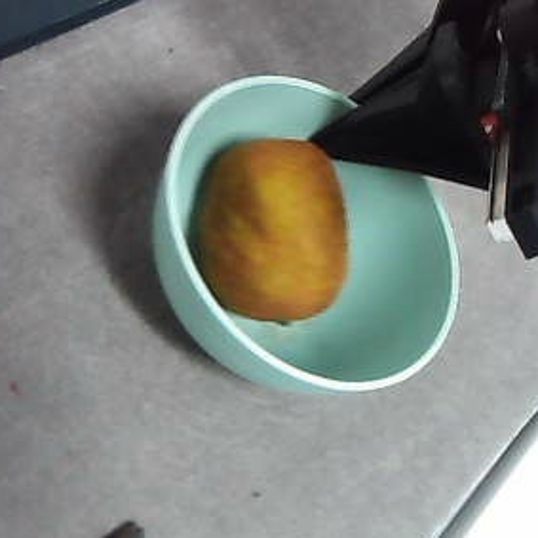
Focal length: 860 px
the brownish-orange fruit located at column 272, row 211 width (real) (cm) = 5
